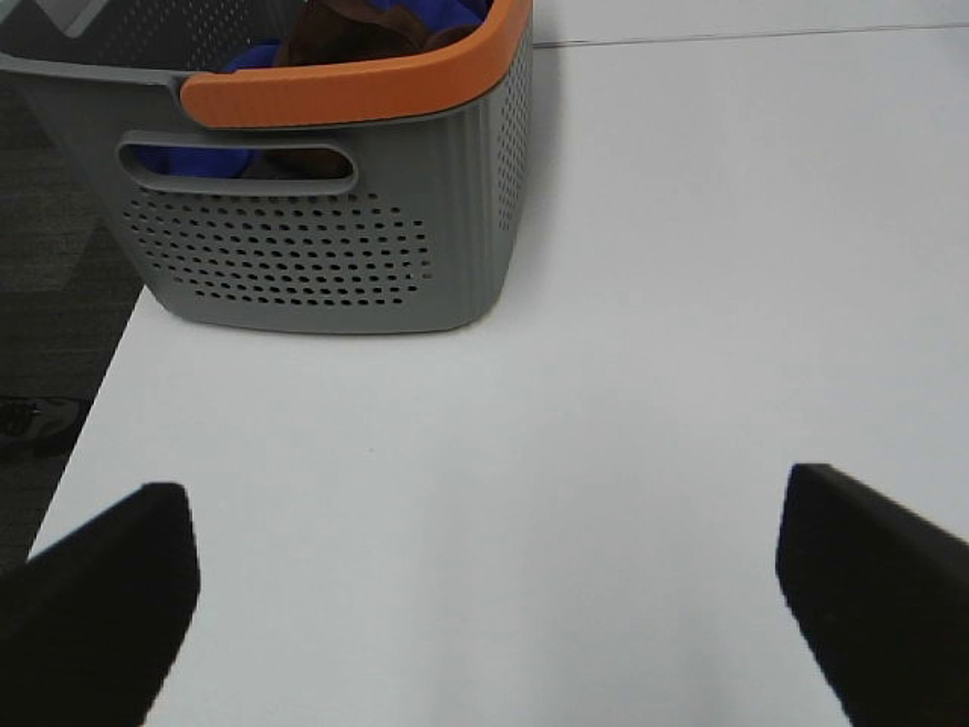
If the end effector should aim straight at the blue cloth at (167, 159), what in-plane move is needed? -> Left by 7.6 inches, then up by 0.2 inches.
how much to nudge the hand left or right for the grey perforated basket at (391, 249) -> Left by 1.8 inches.
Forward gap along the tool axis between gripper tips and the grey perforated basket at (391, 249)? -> Approximately 11.9 inches.
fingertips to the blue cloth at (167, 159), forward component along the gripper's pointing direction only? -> Approximately 15.2 inches.
